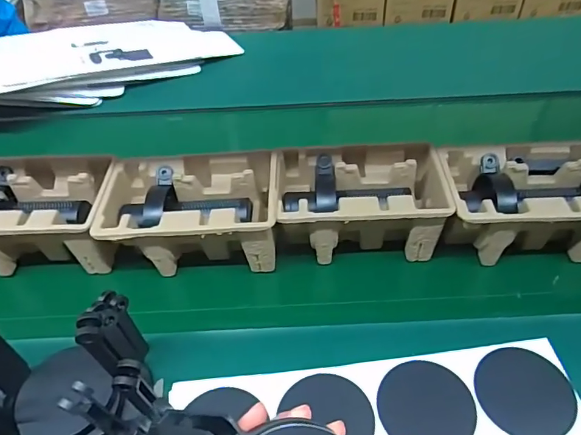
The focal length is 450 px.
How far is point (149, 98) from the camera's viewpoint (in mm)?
1030

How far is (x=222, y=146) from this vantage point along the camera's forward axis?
1273mm

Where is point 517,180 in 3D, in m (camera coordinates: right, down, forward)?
(0.307, -0.050, 0.596)

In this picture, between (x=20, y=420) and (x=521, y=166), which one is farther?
(x=521, y=166)

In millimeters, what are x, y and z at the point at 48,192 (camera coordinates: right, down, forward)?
(-342, -34, 644)

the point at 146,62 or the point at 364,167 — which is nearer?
the point at 364,167

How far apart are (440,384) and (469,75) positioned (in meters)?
1.24

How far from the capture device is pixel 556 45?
3.815 feet

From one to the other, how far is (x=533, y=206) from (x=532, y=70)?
2.976 ft

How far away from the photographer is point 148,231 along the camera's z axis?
21.36 inches

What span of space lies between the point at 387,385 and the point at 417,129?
170.8 centimetres

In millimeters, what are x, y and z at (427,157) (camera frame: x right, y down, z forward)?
(195, -84, 630)

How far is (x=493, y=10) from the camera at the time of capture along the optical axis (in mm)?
1761

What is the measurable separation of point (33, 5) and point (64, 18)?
122 mm

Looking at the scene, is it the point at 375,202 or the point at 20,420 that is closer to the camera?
the point at 20,420

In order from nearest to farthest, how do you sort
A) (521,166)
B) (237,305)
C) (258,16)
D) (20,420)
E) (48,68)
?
(20,420) → (521,166) → (237,305) → (48,68) → (258,16)

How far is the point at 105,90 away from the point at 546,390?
0.95m

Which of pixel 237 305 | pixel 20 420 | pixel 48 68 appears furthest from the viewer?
pixel 48 68

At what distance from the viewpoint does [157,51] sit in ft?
3.40

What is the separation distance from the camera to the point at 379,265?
630 millimetres

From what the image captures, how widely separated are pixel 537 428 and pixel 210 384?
1.069 feet

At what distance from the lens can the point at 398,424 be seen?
40.9 cm

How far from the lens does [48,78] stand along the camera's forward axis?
91.2cm
